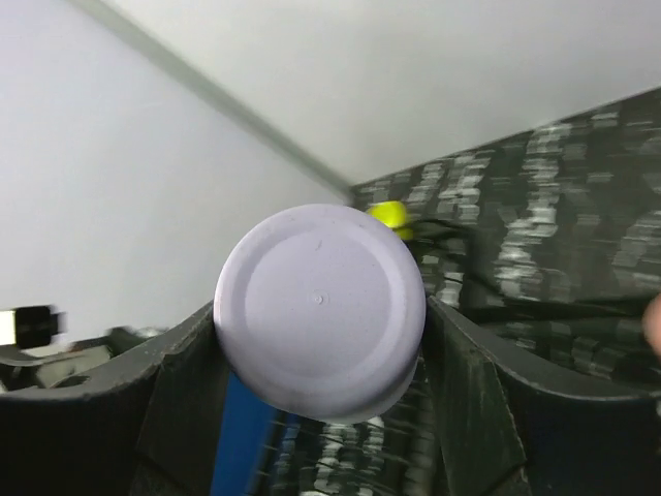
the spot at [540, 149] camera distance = 64.5 centimetres
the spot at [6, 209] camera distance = 66.1 centimetres
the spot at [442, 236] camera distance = 72.4 centimetres
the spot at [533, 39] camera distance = 53.5 centimetres
